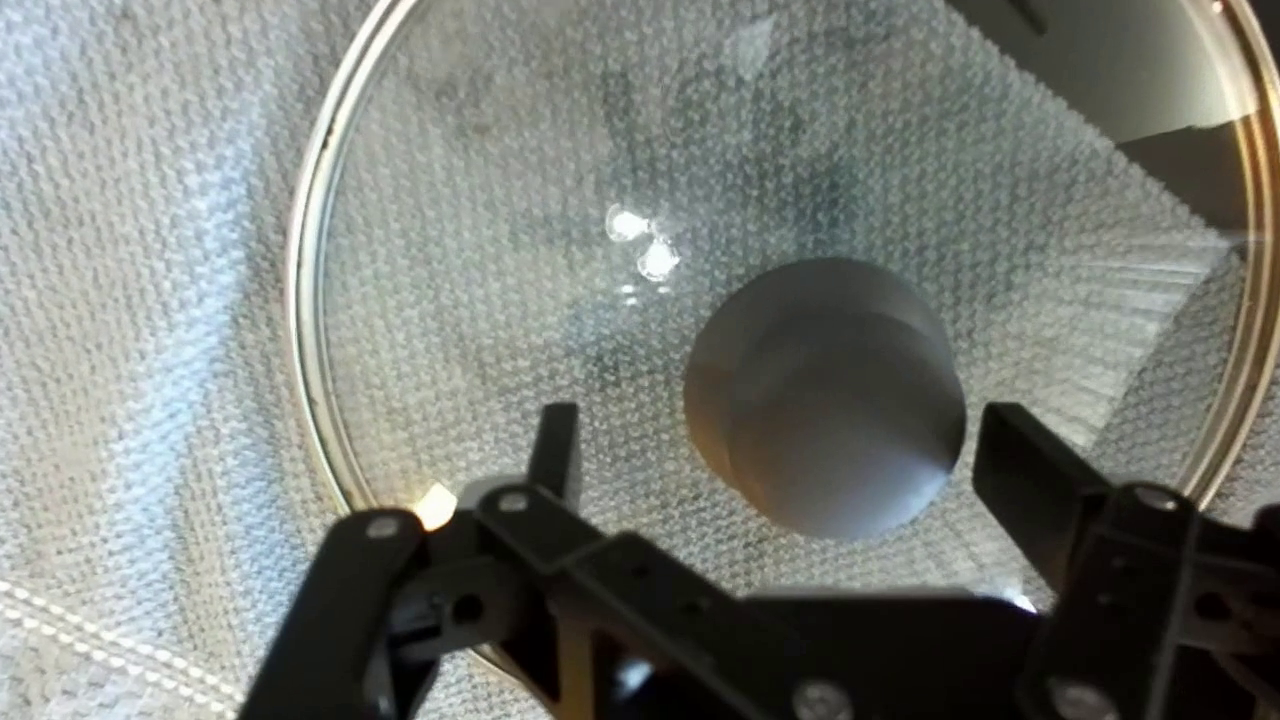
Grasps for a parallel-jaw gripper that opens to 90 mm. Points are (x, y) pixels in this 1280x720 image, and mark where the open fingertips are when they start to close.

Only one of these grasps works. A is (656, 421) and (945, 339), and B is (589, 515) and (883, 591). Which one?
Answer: A

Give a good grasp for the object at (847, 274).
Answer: [[634, 354], [971, 426]]

